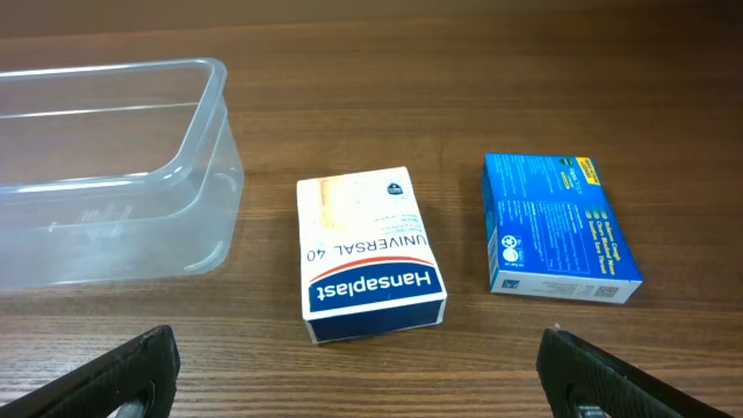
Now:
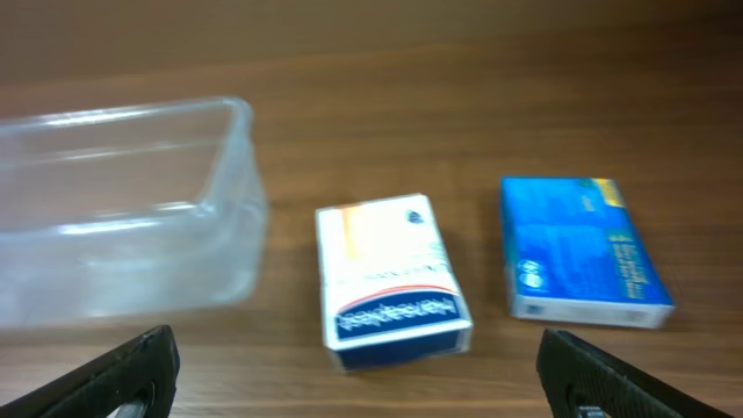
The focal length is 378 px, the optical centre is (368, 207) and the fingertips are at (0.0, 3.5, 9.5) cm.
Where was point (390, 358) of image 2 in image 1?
[364, 329]
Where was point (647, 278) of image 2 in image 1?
[620, 254]
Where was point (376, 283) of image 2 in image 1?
[353, 253]
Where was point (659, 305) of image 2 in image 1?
[631, 281]
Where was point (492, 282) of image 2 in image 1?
[471, 257]
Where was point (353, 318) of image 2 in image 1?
[328, 288]
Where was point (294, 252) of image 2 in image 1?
[271, 222]
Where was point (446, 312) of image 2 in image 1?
[421, 284]
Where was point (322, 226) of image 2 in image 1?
[299, 197]
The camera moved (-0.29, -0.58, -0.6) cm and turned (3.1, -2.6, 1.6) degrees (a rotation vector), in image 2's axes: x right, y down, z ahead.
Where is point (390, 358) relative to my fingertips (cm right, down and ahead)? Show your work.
In image 1: (364, 329)
Lens distortion: small
Without the rotation = (364, 329) rotated by (-3.1, 2.6, -1.6) degrees = (385, 352)
Shift in y = 352 - 358 = -6 px, too small to triangulate
Depth ≈ 22.0 cm
Right of the camera = (x - centre x) · depth / focal length = (390 - 368) · 22.0 / 378 = 1.3 cm
Down from the camera = (y - centre y) · depth / focal length = (358 - 207) · 22.0 / 378 = 8.8 cm
Offset = (right, down, depth) - fingertips = (1.3, 8.8, 22.0) - (0.0, 3.5, 9.5) = (1.3, 5.3, 12.5) cm
If I closed now, would that point be between the fingertips? no
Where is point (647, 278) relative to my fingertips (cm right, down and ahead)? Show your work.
In image 1: (620, 254)
Lens distortion: small
Without the rotation = (620, 254) rotated by (-3.1, 2.6, -1.6) degrees = (649, 269)
Shift in y = 269 - 278 = -9 px, too small to triangulate
Depth ≈ 22.1 cm
Right of the camera ≈ 16.5 cm
Down from the camera ≈ 4.2 cm
Offset = (right, down, depth) - fingertips = (16.5, 4.2, 22.1) - (0.0, 3.5, 9.5) = (16.5, 0.7, 12.6) cm
If I closed now, would that point be between the fingertips? no
